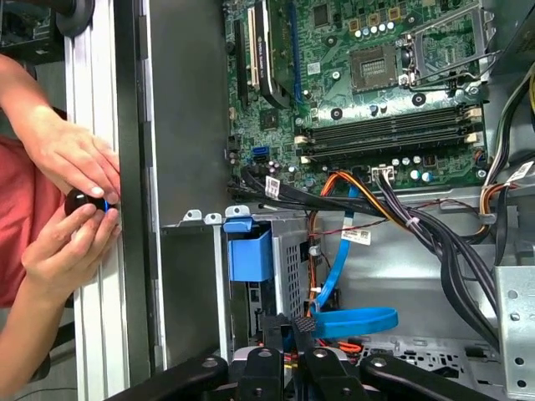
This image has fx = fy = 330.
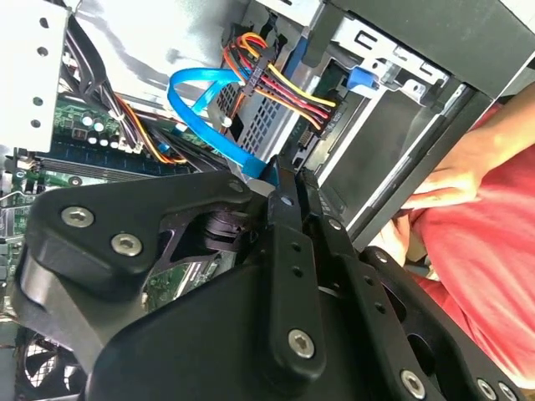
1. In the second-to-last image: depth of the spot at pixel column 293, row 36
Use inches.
13.2 inches
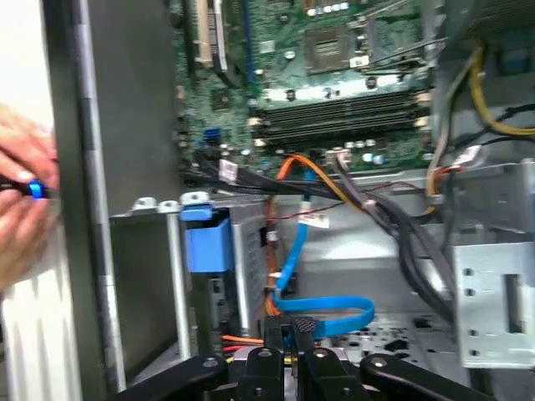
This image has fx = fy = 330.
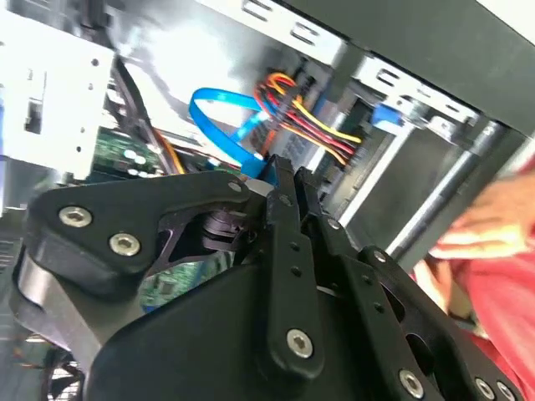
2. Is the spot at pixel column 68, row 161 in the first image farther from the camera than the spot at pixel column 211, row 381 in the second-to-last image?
yes
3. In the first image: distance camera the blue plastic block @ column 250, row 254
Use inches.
8.2 inches
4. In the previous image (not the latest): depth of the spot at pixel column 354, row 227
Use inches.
13.1 inches
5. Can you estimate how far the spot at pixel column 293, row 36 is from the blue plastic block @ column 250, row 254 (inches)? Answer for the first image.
9.5 inches
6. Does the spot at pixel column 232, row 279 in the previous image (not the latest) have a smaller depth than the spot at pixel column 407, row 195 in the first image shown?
yes
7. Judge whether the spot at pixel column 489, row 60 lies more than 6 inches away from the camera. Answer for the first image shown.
yes
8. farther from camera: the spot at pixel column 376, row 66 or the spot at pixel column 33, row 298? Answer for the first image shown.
the spot at pixel column 33, row 298
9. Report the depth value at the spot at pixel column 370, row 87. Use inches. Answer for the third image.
12.0 inches
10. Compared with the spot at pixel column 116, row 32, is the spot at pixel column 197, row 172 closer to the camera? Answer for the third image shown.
no
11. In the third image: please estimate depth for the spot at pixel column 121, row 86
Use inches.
9.4 inches
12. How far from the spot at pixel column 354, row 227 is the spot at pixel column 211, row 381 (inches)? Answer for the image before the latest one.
10.0 inches
